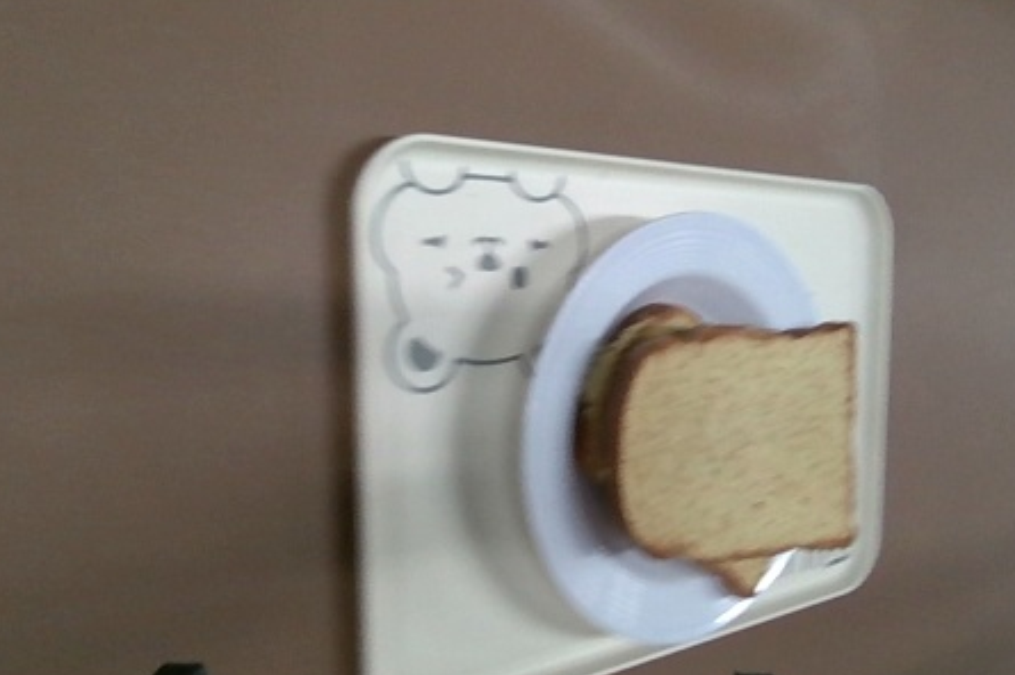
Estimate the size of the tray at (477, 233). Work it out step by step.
Actual size ≈ 27.3 cm
Edges: (621, 158), (621, 669)
Size in the image = 669 - 158 = 511 px
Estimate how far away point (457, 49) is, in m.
0.40
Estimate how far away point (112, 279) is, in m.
0.32
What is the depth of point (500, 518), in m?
0.43
